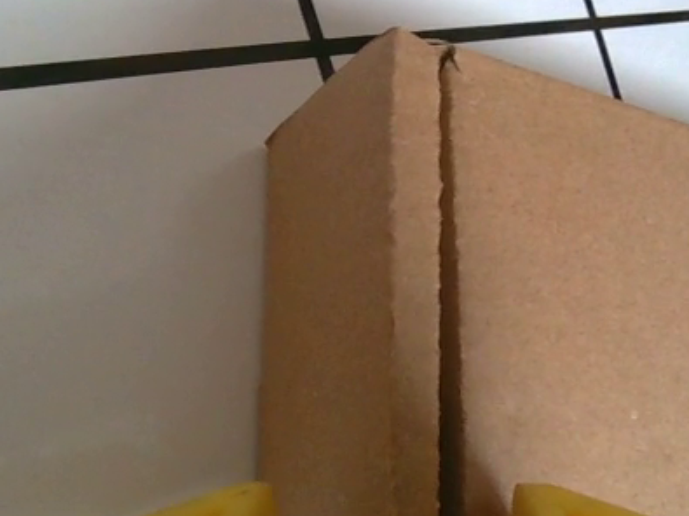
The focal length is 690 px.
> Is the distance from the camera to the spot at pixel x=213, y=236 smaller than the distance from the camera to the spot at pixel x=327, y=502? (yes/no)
No.
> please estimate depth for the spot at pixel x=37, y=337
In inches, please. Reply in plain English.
Its depth is about 4.5 inches.
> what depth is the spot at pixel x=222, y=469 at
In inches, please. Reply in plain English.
5.0 inches or so.
